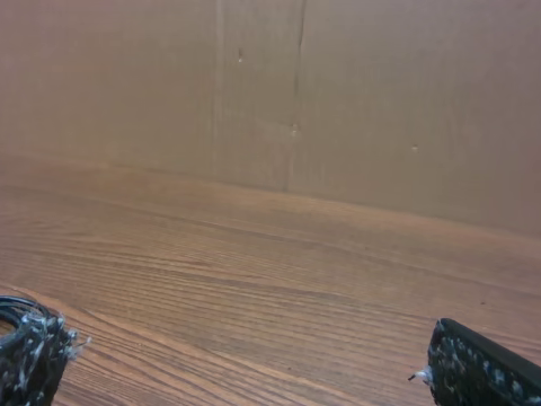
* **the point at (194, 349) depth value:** 32.7 cm.
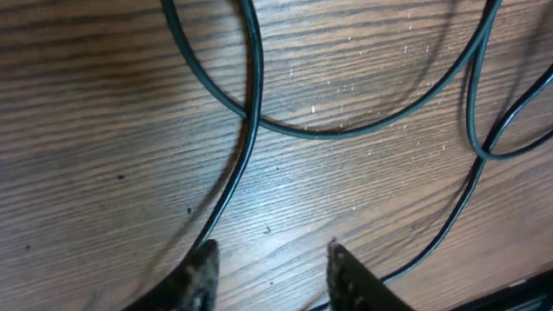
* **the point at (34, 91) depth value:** 10.6 cm.
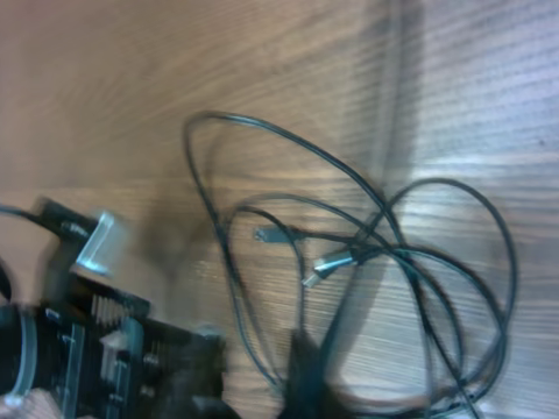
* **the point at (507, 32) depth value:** 24.0 cm.
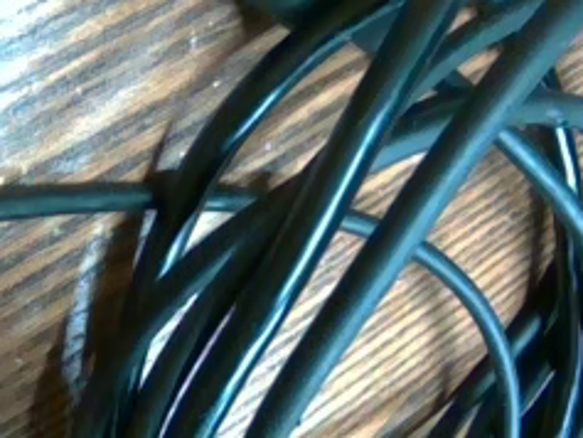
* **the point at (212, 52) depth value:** 9.8 cm.
